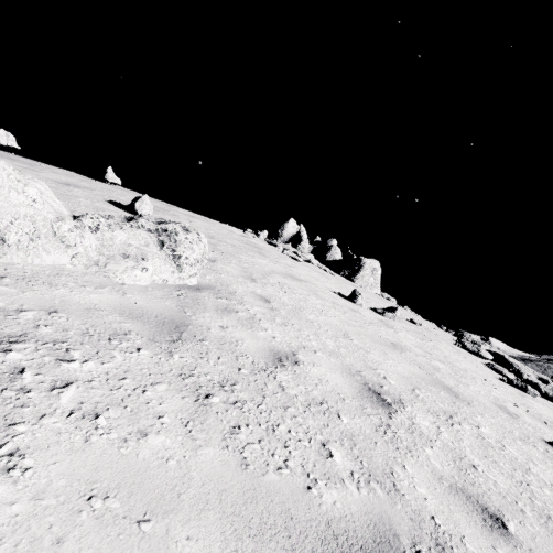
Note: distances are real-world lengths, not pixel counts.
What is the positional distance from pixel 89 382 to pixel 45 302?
1238 mm

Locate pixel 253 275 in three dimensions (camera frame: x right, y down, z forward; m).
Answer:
(-0.49, -0.01, 7.98)

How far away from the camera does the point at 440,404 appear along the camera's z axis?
4220mm

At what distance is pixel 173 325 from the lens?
3531mm

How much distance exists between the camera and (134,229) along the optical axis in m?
4.84

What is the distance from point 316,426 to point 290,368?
0.99 metres

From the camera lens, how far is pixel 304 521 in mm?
1673

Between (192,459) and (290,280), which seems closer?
(192,459)

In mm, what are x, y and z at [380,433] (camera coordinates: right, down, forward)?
(854, 1280, 2859)

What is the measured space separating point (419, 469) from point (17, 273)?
3.79 metres

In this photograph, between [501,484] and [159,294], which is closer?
[501,484]

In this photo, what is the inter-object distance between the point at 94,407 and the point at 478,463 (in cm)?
306

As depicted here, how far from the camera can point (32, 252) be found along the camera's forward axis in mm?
3756

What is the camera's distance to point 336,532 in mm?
1675

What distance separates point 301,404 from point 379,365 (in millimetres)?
2472

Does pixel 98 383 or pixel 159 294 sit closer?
pixel 98 383

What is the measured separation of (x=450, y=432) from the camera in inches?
136

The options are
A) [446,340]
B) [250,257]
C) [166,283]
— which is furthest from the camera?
[446,340]

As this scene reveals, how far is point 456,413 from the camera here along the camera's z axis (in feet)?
13.6

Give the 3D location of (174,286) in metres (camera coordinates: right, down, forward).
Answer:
(-1.36, 0.14, 4.84)

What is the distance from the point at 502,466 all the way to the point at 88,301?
407 cm

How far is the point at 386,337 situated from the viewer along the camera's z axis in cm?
734

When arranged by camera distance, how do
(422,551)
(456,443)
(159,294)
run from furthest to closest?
(159,294), (456,443), (422,551)
